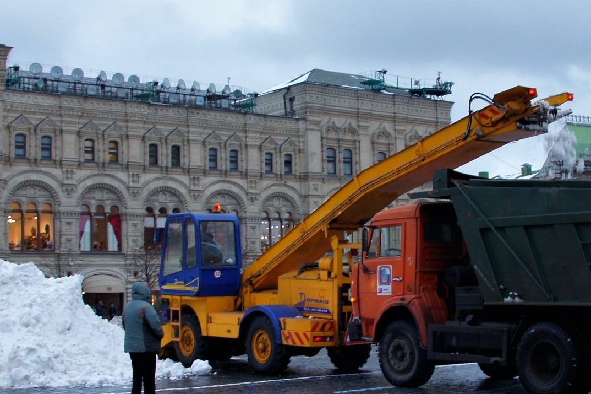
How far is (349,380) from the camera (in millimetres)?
17055

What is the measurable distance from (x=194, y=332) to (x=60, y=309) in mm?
2837

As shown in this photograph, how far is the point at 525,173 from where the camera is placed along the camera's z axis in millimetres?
78646

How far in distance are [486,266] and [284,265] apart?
5.60m

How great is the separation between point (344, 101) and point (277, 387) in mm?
43920

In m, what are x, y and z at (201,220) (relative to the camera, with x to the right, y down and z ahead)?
(-1.87, 0.46, 19.31)

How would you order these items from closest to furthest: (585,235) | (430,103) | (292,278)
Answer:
(585,235) → (292,278) → (430,103)

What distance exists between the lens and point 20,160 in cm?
4846

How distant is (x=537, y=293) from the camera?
13599 millimetres

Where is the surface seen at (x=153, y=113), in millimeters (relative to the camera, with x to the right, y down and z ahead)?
(-7804, -4589, 52800)

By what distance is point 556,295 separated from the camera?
13408 mm

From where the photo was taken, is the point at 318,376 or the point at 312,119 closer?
the point at 318,376

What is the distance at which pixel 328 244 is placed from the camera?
1880 cm

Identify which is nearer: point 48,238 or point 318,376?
point 318,376

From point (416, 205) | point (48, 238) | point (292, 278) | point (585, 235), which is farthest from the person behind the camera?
point (48, 238)

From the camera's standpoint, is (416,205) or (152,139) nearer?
(416,205)

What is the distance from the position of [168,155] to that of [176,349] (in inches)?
1318

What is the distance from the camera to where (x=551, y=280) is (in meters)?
13.5

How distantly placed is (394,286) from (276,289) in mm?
3967

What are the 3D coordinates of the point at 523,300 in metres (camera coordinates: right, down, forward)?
(3.20, 1.45, 13.75)

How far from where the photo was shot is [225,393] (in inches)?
597

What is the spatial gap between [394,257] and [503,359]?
240 centimetres

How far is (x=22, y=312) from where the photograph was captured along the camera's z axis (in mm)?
17700
